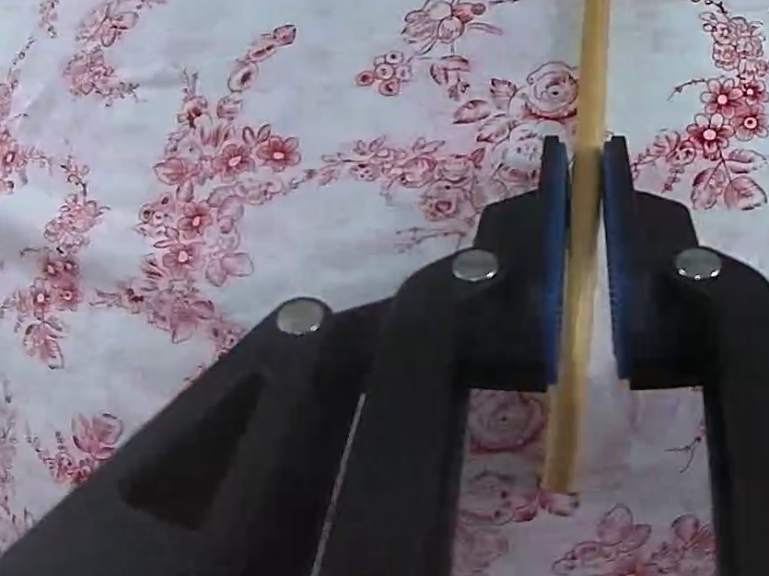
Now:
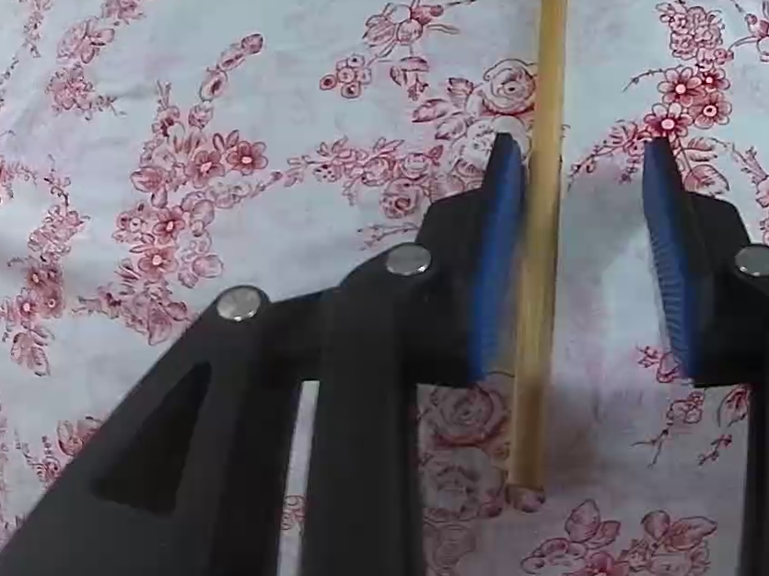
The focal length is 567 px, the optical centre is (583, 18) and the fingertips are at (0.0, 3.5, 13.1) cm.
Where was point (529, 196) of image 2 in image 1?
[572, 203]
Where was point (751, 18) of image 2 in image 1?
out of view
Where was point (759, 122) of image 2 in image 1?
out of view
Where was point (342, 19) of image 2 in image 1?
[379, 13]
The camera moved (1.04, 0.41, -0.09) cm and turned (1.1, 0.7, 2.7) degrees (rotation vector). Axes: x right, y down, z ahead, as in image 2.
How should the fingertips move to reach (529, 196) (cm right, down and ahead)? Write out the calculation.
In image 1: (572, 203)
Lens distortion: small
Corrected for the turn = (572, 203) rotated by (-1.1, -0.7, -2.7) degrees = (574, 216)
Disparity in x = 574 − 529 = 45 px
Pixels from centre = 574 − 583 = -9 px
Depth = (focal length × move right − pixels from centre × move ahead) ÷ disparity = (567 × 1.04 − (-9) × (-0.09)) ÷ 45 = (589.68 − 0.81) ÷ 45 = 588.87 ÷ 45 = 13.1 cm
Right of the camera ≈ -1.3 cm
Down from the camera ≈ 4.3 cm
Offset = (right, down, depth) − fingertips = (-1.3, 4.3, 13.1) − (0.0, 3.5, 13.1) = (-1.3, 0.8, 0.0) cm
Between the fingers? yes
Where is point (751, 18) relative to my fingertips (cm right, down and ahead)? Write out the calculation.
In image 1: out of view, so can't triangulate
Depth by eye ≈ 16.3 cm
Right of the camera ≈ 5.0 cm
Down from the camera ≈ 0.0 cm
Offset = (right, down, depth) − fingertips = (5.0, 0.0, 16.3) − (0.0, 3.5, 13.1) = (5.0, -3.5, 3.2) cm
Between the fingers? no
